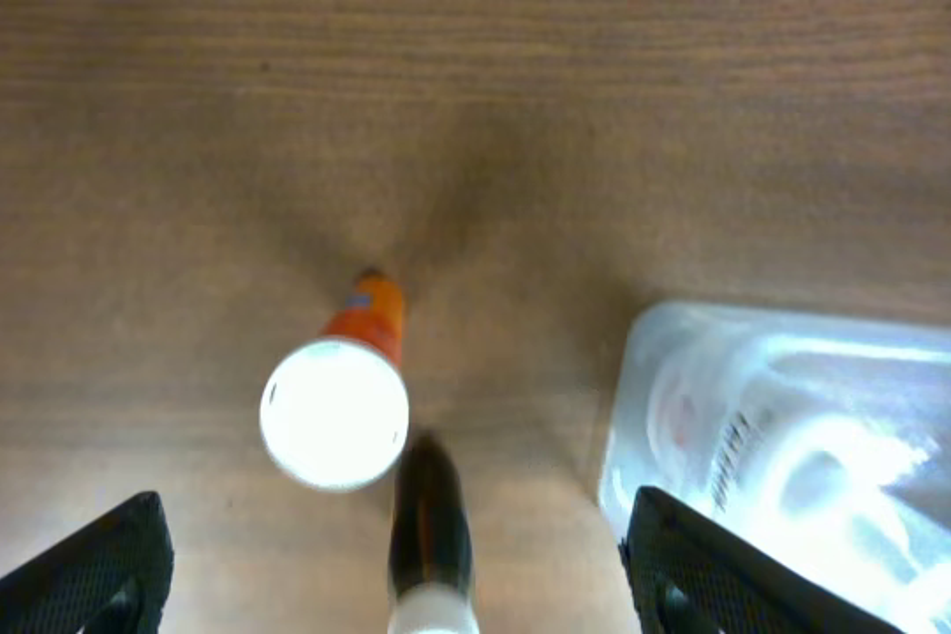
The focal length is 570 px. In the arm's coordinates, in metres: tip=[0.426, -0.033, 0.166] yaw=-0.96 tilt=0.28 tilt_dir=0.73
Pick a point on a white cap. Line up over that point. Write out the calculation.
White cap: pixel (333, 398)
Spot straight below the gripper: (405, 436)
Offset right in the picture ~ -0.016 m
Offset up in the picture ~ 0.009 m
Picture right, in the arm's axes = (cos(yaw), sin(yaw)) = (cos(-0.96), sin(-0.96)) = (0.574, -0.819)
Picture up, in the arm's axes = (-sin(yaw), cos(yaw)) = (0.819, 0.574)
Move = offset right * picture right + offset up * picture up = -0.016 * (0.574, -0.819) + 0.009 * (0.819, 0.574) = (-0.002, 0.018) m
New position = tip + move = (0.426, -0.033) + (-0.002, 0.018) = (0.424, -0.015) m
Length of the move = sqrt((-0.002)**2 + 0.018**2) = 0.018 m
Lined up before moving (within 0.02 m)? 0.018 < 0.02, so yes
